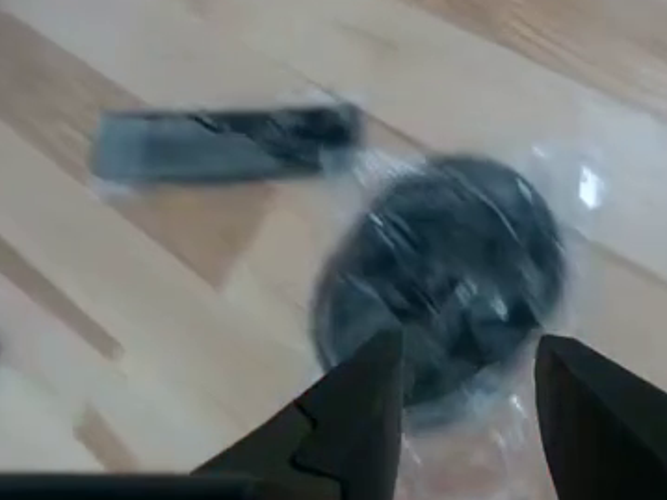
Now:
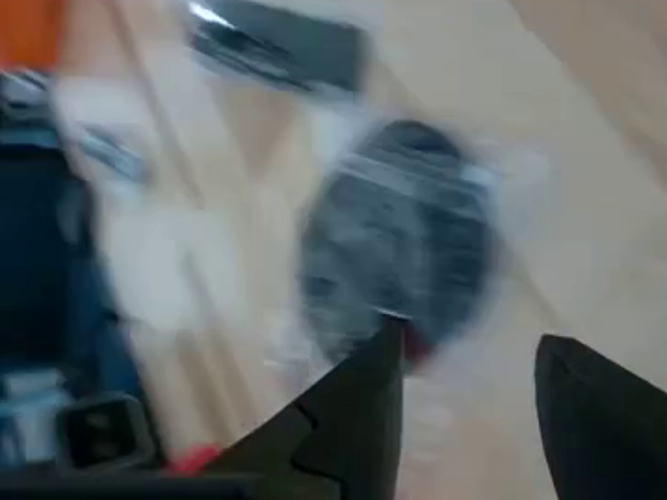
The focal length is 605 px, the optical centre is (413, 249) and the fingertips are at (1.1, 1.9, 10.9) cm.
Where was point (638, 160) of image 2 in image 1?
[666, 127]
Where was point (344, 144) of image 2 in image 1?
[351, 207]
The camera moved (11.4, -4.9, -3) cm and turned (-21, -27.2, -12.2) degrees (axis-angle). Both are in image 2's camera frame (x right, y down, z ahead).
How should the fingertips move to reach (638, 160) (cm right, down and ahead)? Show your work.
Same point in image 1: (666, 127)
Lens distortion: small
Corrected for the turn = (666, 127) rotated by (21, 27.2, 12.2) degrees = (1322, -127)
Disparity in x = 1322 - 638 = 684 px
Pixels from centre = 1322 - 413 = 909 px
Depth = (focal length * move right - pixels from centre * move ahead) / disparity = (605 * 11.4 - 909 * (-3)) / 684 = (6897 - (-2727)) / 684 = 9624 / 684 = 14.1 cm
Right of the camera = (x - centre x) * depth / focal length = (638 - 413) * 14.1 / 605 = 5.2 cm
Down from the camera = (y - centre y) * depth / focal length = (160 - 249) * 14.1 / 605 = -2.1 cm
From the fingertips = (right, down, depth) - fingertips = (5.2, -2.1, 14.1) - (1.1, 1.9, 10.9) = (4.1, -4.0, 3.2) cm
Between the fingers? no
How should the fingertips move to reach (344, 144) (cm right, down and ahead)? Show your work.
Same point in image 1: (351, 207)
Lens distortion: small
Corrected for the turn = (351, 207) rotated by (21, 27.2, 12.2) degrees = (701, -29)
Disparity in x = 701 - 344 = 357 px
Pixels from centre = 701 - 413 = 288 px
Depth = (focal length * move right - pixels from centre * move ahead) / disparity = (605 * 11.4 - 288 * (-3)) / 357 = (6897 - (-864)) / 357 = 7761 / 357 = 21.7 cm
Right of the camera = (x - centre x) * depth / focal length = (344 - 413) * 21.7 / 605 = -2.5 cm
Down from the camera = (y - centre y) * depth / focal length = (144 - 249) * 21.7 / 605 = -3.8 cm
From the fingertips = (right, down, depth) - fingertips = (-2.5, -3.8, 21.7) - (1.1, 1.9, 10.9) = (-3.6, -5.7, 10.8) cm
Between the fingers? no
